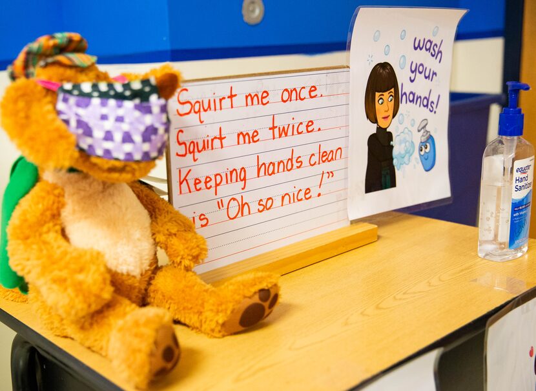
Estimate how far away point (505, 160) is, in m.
0.982
